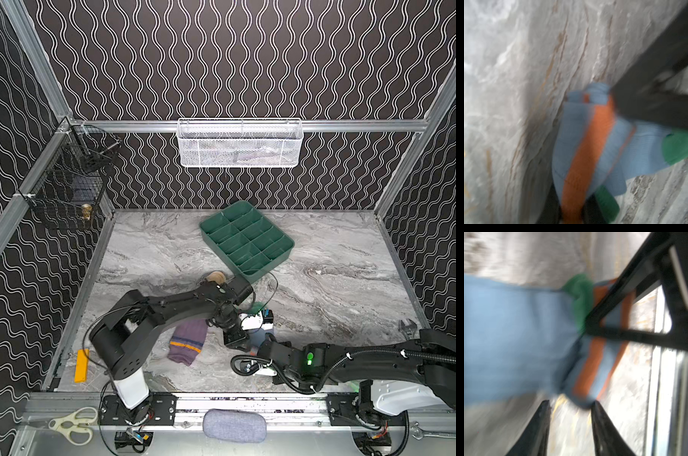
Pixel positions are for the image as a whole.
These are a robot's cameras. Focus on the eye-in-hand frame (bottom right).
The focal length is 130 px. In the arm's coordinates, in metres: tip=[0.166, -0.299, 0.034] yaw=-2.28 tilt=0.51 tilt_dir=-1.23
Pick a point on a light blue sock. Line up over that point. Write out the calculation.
Light blue sock: pixel (503, 333)
Where the gripper would land: (563, 397)
Error right in the picture ≈ -0.051 m
Error up in the picture ≈ 0.055 m
Picture right, in the arm's axes = (cos(yaw), sin(yaw)) = (cos(-2.28), sin(-2.28)) = (-0.651, -0.759)
Picture up, in the arm's axes = (-sin(yaw), cos(yaw)) = (0.759, -0.651)
Move = error right × picture right + error up × picture up = -0.051 × (-0.651, -0.759) + 0.055 × (0.759, -0.651) = (0.075, 0.003) m
Goal = tip + move = (0.166, -0.299) + (0.075, 0.003) = (0.241, -0.296) m
Length of the move = √(0.075² + 0.003²) = 0.075 m
Already lined up (within 0.02 m)? 0.075 ≥ 0.02, so no
